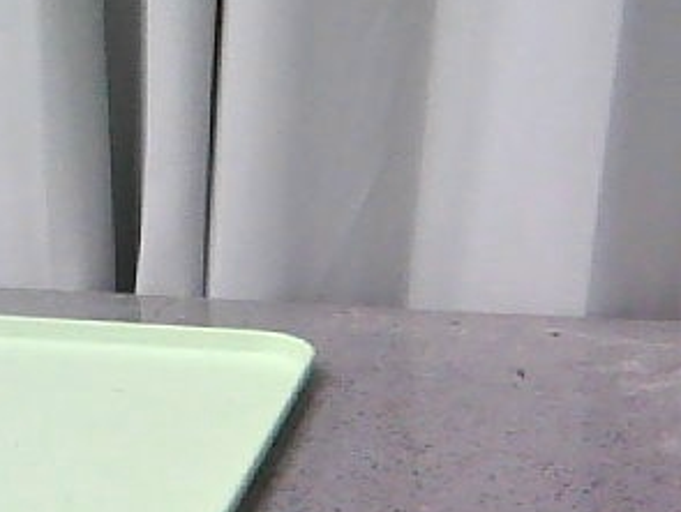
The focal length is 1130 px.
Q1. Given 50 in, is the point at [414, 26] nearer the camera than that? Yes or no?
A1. Yes

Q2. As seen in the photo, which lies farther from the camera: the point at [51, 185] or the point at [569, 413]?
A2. point at [51, 185]

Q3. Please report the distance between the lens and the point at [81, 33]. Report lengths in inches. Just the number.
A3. 27.2

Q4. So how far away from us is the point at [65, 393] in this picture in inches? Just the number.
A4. 20.6

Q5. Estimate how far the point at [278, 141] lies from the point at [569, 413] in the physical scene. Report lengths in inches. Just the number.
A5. 10.4

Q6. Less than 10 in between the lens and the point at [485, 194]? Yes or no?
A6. No

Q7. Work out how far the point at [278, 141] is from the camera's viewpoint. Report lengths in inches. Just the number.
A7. 26.9

